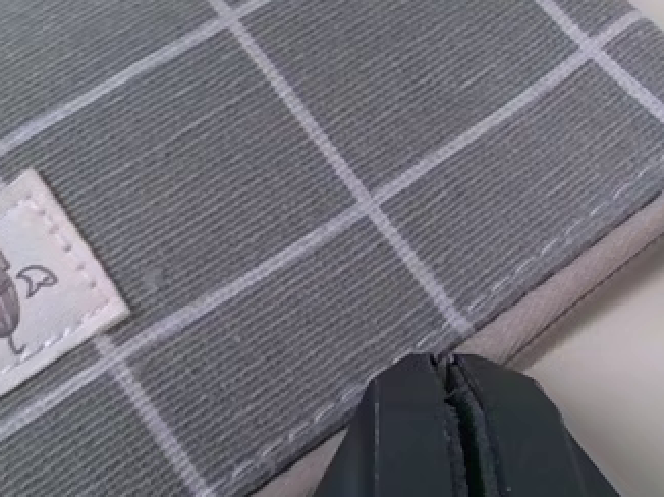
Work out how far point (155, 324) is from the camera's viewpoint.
Around 10 cm

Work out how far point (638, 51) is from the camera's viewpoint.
Around 11 cm

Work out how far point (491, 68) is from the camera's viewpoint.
Around 11 cm

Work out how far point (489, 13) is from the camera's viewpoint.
Around 12 cm

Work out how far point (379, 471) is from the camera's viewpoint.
Around 7 cm

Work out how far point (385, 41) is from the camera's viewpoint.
Around 12 cm

